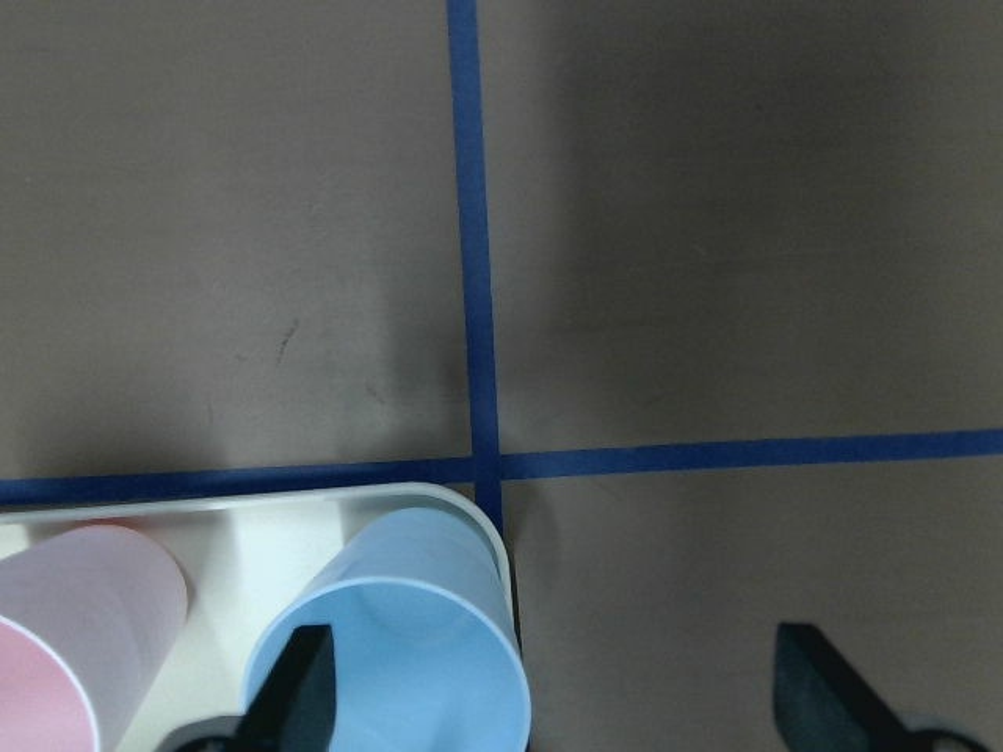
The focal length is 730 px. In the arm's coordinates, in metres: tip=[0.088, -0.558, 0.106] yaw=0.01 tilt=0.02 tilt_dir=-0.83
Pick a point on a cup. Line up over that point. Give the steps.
Cup: pixel (430, 674)
Where the gripper would land: (537, 496)
Offset right in the image: about -0.041 m
Offset up in the image: about -0.059 m
Image right, in the arm's axes = (cos(yaw), sin(yaw)) = (cos(0.01), sin(0.01)) = (1.000, 0.010)
Image up, in the arm's axes = (-sin(yaw), cos(yaw)) = (-0.010, 1.000)
Move = offset right * image right + offset up * image up = -0.041 * (1.000, 0.010) + (-0.059) * (-0.010, 1.000) = (-0.040, -0.059) m
New position = tip + move = (0.088, -0.558) + (-0.040, -0.059) = (0.048, -0.617) m
Distance to move = sqrt((-0.040)^2 + (-0.059)^2) = 0.071 m
Lined up before the move (within 0.02 m)? 0.071 >= 0.02, so no
